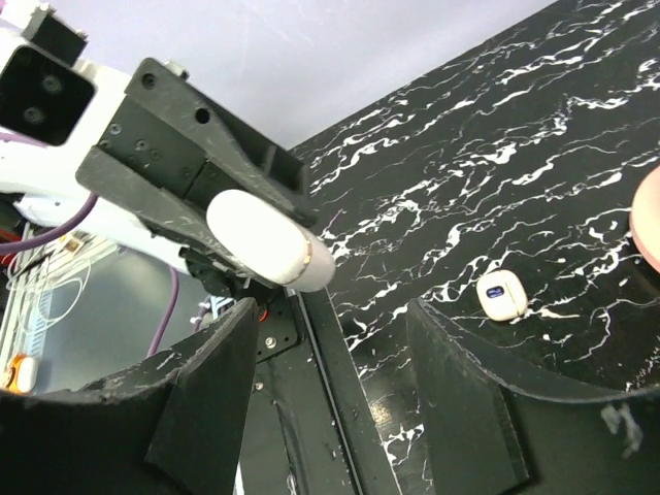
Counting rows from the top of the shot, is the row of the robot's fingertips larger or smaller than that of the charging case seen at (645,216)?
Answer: larger
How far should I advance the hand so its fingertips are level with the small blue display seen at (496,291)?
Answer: roughly 16.0cm
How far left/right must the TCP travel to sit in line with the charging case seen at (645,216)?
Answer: right 31.5cm
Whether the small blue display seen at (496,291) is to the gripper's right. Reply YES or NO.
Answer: YES
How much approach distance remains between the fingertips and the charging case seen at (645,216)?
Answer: roughly 20.4cm
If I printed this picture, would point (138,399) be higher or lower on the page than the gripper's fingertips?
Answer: lower
